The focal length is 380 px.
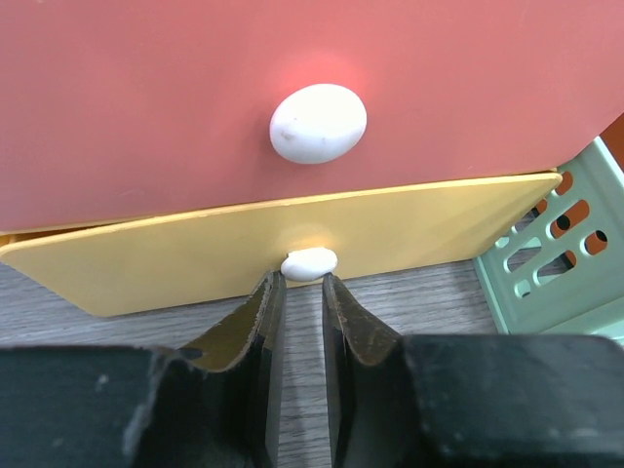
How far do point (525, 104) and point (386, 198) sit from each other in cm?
4.4

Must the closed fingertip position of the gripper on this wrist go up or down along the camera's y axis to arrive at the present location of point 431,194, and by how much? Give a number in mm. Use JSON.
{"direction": "up", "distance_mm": 32}

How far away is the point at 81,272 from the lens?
12.4cm

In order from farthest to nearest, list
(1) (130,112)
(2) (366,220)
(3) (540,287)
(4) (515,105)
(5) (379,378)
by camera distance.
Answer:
(3) (540,287)
(2) (366,220)
(4) (515,105)
(1) (130,112)
(5) (379,378)

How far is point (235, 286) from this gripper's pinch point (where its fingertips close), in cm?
3.3

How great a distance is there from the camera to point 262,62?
0.228 ft

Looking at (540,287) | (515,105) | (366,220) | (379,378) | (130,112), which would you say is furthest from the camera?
(540,287)

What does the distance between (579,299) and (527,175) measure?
1.90 inches

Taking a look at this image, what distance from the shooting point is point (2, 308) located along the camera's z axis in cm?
17.3

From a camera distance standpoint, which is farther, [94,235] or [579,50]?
[94,235]

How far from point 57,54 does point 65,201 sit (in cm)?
4.3

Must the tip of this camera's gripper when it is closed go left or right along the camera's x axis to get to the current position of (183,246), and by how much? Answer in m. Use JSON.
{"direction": "left", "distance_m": 0.038}

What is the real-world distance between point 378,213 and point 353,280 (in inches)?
2.74

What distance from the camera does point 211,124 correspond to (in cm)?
8.0

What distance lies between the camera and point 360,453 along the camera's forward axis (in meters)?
0.061

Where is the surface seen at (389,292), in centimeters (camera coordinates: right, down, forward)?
(3.7, 2.8, 18.8)

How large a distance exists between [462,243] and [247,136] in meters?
0.119

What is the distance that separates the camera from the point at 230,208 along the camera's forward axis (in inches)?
4.33

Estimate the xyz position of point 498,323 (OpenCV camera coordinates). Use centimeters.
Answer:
(8.8, 4.1, 17.9)

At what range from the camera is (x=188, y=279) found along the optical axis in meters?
0.147

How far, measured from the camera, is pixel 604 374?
3.3 cm

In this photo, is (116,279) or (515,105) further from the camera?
(116,279)

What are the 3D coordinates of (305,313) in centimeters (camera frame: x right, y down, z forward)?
(-0.3, 3.6, 18.1)

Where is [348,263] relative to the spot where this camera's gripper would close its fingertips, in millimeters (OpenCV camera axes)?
(19, -6, 15)

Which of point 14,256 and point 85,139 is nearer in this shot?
point 85,139

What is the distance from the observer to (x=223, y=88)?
0.073 m

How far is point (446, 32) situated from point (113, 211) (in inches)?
3.52
